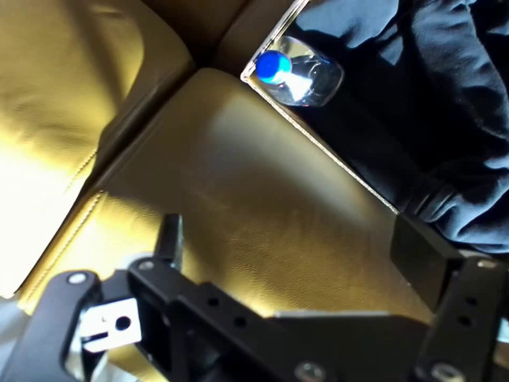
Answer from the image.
> What's the minimum gripper opening that fits around the bottle? Write numbers in words.
Seven centimetres.
> What's the minimum gripper opening that fits around the blue cap? Write numbers in words.
Four centimetres.
> What's the depth of the blue cap in this frame? Write numbers in words.
Thirty-nine centimetres.
